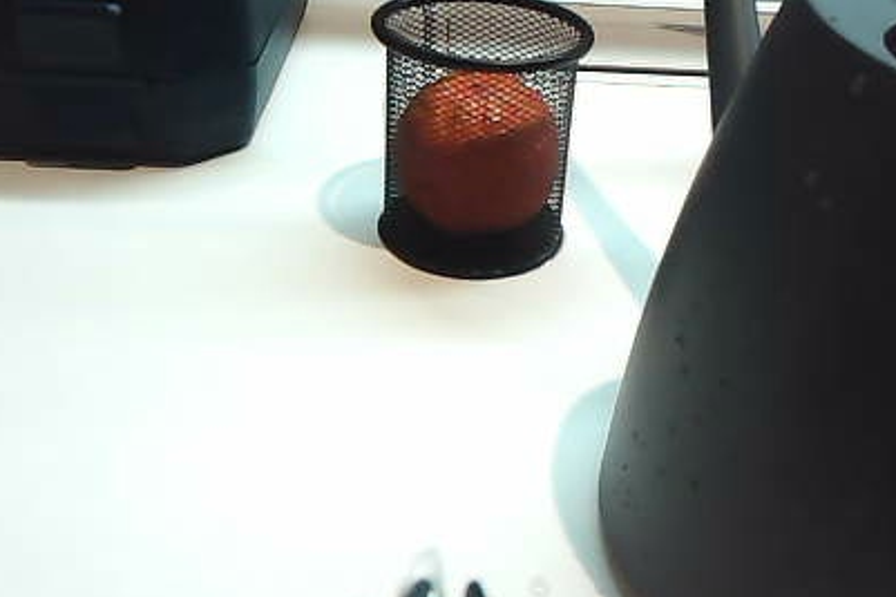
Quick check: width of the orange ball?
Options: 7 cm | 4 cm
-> 7 cm
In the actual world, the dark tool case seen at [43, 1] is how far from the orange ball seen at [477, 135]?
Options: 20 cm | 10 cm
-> 20 cm
